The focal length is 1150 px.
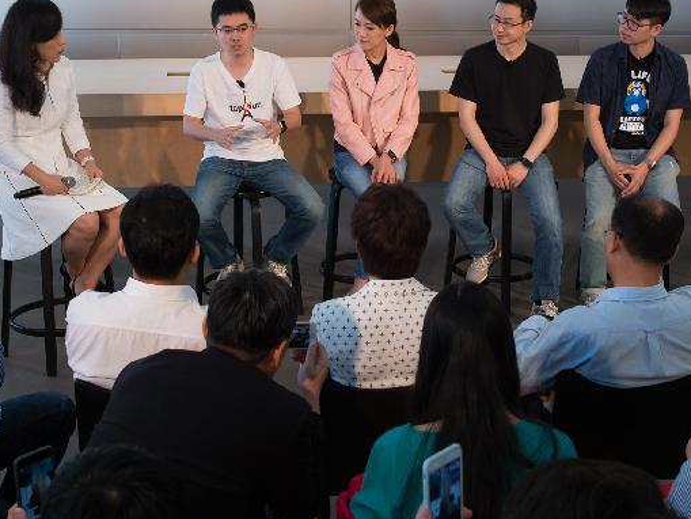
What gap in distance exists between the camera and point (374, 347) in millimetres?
2486

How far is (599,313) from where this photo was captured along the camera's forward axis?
242 centimetres

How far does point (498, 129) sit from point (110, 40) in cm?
250

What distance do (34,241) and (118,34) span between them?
2.33 metres

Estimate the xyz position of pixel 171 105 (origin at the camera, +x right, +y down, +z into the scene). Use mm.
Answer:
(-668, -594, 4430)

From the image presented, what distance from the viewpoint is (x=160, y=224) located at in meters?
2.52

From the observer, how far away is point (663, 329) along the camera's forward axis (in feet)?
7.86

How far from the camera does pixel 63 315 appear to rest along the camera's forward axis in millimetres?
4376

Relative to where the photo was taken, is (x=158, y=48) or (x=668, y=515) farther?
(x=158, y=48)

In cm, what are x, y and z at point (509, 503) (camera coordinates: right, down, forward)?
(19, 28, 132)

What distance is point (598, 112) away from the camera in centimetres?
430

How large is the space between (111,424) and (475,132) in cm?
260

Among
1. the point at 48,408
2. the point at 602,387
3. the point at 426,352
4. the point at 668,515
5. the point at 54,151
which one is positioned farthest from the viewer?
the point at 54,151

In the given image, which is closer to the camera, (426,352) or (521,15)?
(426,352)

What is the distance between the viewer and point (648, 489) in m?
1.28

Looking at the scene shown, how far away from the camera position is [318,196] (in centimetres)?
426

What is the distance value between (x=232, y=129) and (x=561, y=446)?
8.35 feet

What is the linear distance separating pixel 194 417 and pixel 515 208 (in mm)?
4101

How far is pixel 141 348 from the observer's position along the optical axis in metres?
2.44

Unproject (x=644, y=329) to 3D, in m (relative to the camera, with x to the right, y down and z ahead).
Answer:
(0.63, 0.15, 2.39)

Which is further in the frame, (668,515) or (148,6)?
(148,6)

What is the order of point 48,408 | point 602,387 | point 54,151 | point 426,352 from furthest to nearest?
point 54,151
point 48,408
point 602,387
point 426,352

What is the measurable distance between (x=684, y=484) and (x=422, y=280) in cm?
303
